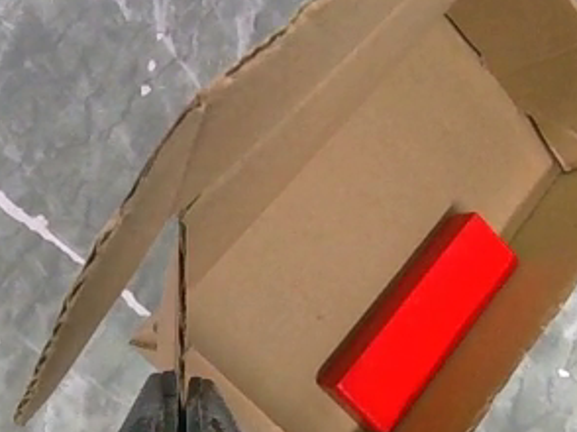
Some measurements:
Q1. Estimate the width of the red block at (419, 321): is it above 10 millimeters? Reply YES or NO.
A1. YES

Q2. Say whether the red block at (419, 321) appears up or down from the larger brown cardboard box at (444, 81) in the image.
A2. down

Q3. Move the larger brown cardboard box at (444, 81), not the camera: which way, horizontally, gets it centred in the image?
A3. left

Q4. Picture the camera frozen in place: which way must the red block at (419, 321) move to reach the horizontal centre of the image?
A4. left

